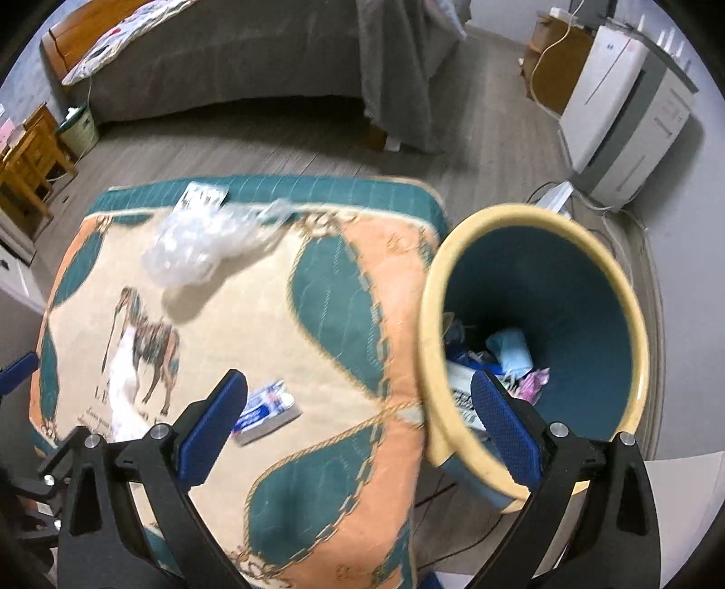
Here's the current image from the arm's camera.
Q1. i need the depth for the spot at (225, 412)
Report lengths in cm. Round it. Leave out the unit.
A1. 9

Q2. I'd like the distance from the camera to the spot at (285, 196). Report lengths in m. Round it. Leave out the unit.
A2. 0.25

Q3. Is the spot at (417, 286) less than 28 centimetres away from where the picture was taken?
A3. Yes

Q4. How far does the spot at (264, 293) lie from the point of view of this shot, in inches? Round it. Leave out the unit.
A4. 9

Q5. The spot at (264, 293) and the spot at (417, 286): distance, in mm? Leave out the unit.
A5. 123

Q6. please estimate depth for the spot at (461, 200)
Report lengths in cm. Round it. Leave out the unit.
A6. 57

